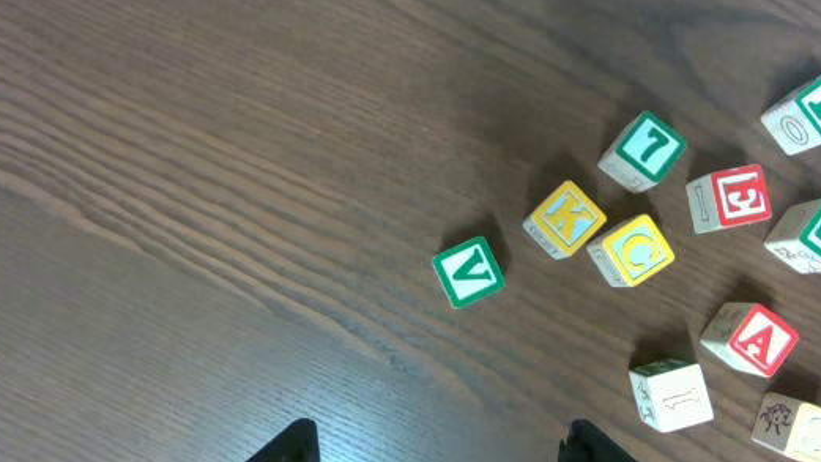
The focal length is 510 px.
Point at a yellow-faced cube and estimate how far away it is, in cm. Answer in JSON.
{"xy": [631, 251], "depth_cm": 27.1}
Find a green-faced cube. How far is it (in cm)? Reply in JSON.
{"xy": [642, 156], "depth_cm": 27.2}
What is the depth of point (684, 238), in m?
0.302
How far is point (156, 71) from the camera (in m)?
0.306
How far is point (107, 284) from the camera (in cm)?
29.9
